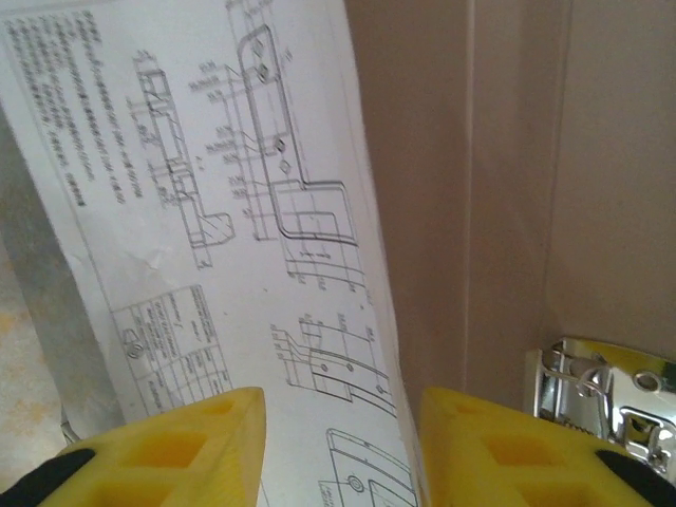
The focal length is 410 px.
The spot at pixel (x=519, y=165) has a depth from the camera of 0.100 meters.
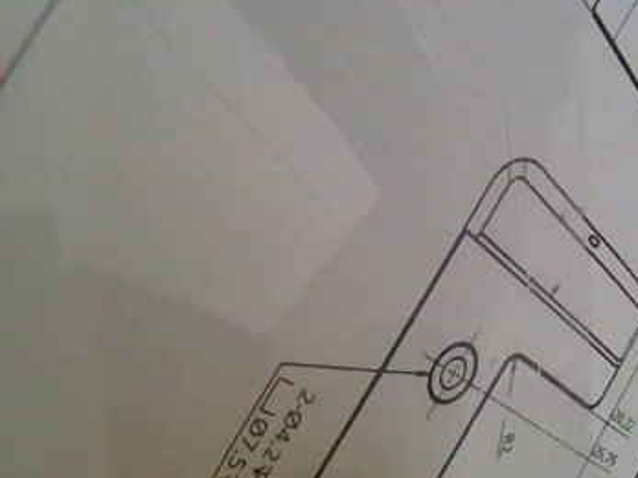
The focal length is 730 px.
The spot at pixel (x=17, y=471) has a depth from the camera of 0.061 meters.
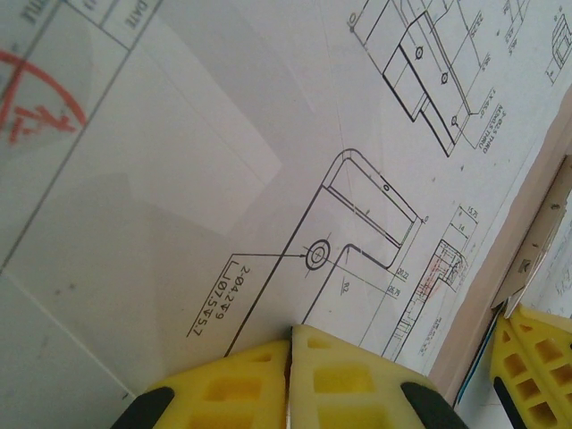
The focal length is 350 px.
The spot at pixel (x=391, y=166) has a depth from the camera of 0.098 meters.
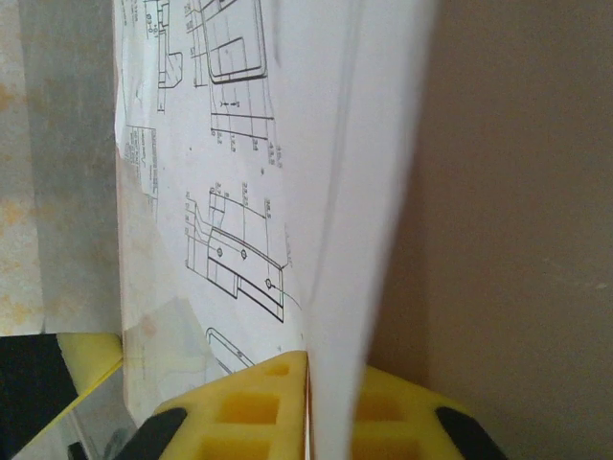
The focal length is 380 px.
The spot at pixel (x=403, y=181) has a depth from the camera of 0.074 meters.
